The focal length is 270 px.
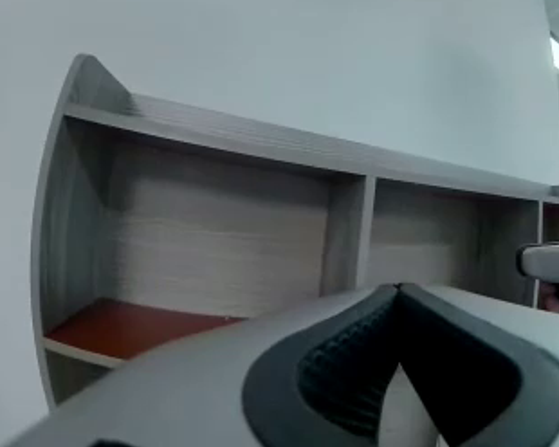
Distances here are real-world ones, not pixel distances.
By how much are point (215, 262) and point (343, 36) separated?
0.380 m

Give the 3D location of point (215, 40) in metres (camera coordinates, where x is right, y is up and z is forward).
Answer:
(-0.107, 0.244, 0.344)

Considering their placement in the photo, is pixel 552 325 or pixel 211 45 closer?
pixel 552 325

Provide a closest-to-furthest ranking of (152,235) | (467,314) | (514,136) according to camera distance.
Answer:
1. (467,314)
2. (152,235)
3. (514,136)

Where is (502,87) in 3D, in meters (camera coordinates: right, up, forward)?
(0.456, 0.280, 0.389)

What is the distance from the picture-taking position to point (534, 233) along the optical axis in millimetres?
297

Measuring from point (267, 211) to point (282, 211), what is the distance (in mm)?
19

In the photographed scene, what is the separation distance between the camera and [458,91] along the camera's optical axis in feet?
1.251

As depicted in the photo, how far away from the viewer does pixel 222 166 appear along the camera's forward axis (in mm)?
364

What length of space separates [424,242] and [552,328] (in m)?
0.392

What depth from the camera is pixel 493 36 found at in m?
0.374

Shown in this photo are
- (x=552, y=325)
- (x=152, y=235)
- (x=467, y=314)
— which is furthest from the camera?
(x=152, y=235)

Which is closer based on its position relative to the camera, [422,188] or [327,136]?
[422,188]

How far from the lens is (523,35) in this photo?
0.381m

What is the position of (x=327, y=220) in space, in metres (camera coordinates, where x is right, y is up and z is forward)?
(0.066, 0.003, 0.386)

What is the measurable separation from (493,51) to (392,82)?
30.2cm

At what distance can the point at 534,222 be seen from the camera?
29.7 centimetres

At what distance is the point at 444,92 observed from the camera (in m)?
0.380

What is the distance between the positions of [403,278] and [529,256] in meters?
0.283

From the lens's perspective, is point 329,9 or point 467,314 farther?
point 329,9

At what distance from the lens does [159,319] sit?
376mm

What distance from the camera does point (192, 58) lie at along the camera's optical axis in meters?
0.344

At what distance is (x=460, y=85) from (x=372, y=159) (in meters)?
0.251
